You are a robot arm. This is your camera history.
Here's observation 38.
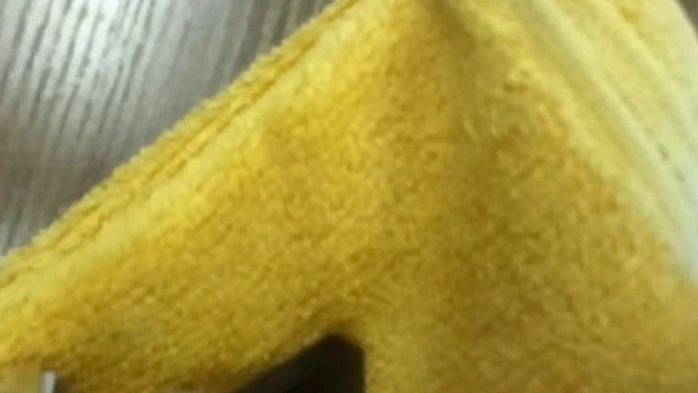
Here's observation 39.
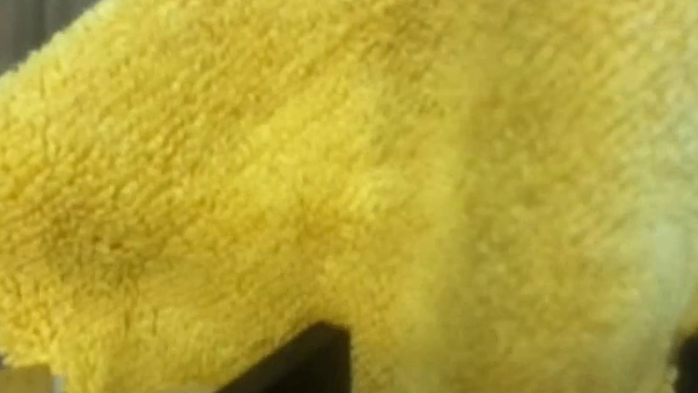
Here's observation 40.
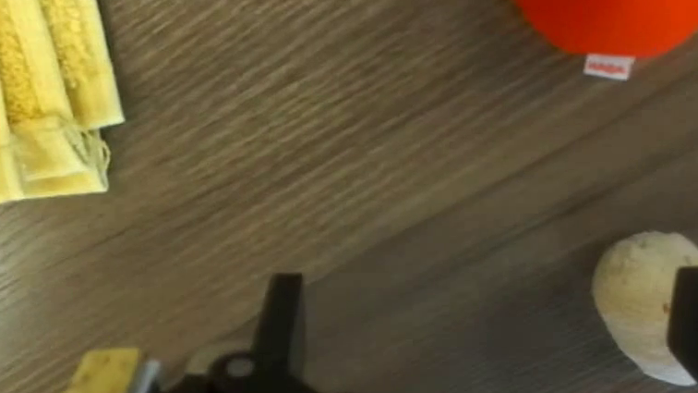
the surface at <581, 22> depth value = 17.9 cm
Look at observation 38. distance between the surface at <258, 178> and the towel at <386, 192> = 2.5 cm
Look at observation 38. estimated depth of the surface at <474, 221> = 12.8 cm
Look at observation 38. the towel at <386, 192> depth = 13.1 cm
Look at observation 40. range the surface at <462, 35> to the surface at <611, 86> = 4.9 cm
